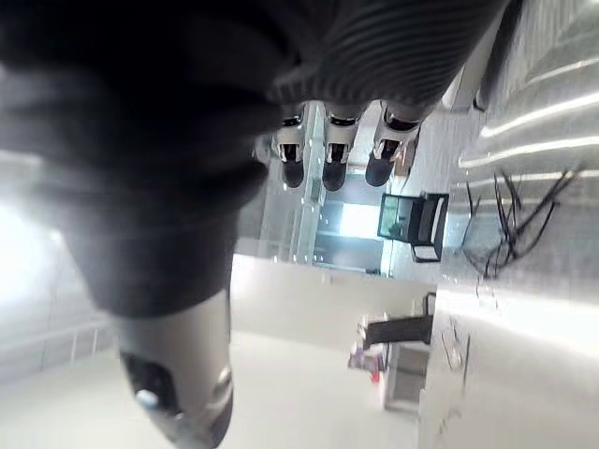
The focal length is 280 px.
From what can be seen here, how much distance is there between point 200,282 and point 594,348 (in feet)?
0.893

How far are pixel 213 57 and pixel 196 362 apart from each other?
2.56 inches

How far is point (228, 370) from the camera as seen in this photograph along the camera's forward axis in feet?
0.259

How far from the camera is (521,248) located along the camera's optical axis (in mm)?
305

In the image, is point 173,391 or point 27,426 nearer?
point 173,391

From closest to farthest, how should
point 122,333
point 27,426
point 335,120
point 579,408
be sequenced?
1. point 122,333
2. point 335,120
3. point 579,408
4. point 27,426

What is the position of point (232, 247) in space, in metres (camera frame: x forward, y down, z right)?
(0.065, 0.003, -0.014)

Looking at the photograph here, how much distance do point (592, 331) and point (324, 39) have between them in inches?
10.56

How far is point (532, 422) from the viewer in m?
0.246

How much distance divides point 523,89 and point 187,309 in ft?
1.491

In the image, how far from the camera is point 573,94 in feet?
0.799

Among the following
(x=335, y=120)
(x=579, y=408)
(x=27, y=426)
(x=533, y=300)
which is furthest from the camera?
(x=27, y=426)

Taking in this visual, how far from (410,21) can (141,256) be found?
74 mm

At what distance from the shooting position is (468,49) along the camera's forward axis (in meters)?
0.071

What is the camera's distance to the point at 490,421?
1.043 ft

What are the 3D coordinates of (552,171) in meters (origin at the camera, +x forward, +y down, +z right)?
(0.264, -0.060, 0.244)

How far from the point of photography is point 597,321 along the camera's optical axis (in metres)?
0.192

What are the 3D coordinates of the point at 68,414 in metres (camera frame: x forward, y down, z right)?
(1.632, 1.055, -1.314)

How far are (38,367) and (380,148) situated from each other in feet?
8.888

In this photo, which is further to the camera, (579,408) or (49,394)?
(49,394)

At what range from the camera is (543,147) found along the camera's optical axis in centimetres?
28.4

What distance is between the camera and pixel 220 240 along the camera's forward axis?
0.198 feet

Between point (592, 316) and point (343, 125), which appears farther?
point (592, 316)
